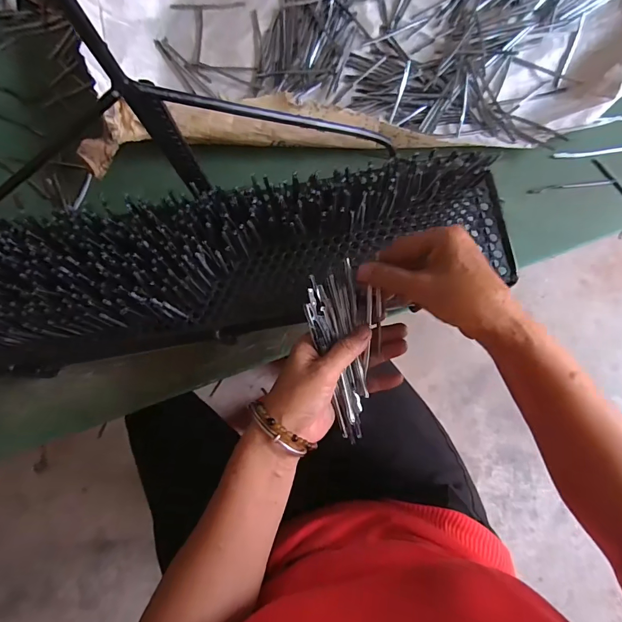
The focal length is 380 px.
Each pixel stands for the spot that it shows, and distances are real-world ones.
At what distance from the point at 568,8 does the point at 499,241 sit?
0.396 m

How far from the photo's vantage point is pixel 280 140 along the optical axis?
1.551 feet

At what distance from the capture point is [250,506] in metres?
0.303

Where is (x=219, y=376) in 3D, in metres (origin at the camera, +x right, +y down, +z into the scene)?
(-0.109, 0.077, 0.455)

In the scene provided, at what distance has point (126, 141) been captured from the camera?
0.469m

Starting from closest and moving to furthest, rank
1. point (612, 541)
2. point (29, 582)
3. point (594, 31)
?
point (612, 541)
point (594, 31)
point (29, 582)

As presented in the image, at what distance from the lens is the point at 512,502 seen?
0.985 metres

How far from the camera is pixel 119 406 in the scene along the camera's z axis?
0.478m

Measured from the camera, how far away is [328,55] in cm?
51.7

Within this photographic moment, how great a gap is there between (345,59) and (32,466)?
120.6 cm

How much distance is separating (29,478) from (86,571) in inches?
11.31

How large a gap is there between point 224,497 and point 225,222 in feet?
0.767

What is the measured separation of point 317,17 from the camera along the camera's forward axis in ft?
1.733

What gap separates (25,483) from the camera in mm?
1032

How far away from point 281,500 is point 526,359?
0.738 feet

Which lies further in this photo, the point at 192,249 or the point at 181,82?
the point at 181,82

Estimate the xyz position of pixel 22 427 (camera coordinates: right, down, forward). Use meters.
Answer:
(-0.348, 0.140, 0.460)

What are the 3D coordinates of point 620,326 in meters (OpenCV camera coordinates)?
(0.857, 0.043, 1.059)

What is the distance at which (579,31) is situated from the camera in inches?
19.72

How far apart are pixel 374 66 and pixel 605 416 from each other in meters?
0.487

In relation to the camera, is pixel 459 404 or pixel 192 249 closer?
pixel 192 249

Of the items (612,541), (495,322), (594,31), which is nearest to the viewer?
(495,322)

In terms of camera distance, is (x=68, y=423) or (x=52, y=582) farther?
(x=52, y=582)
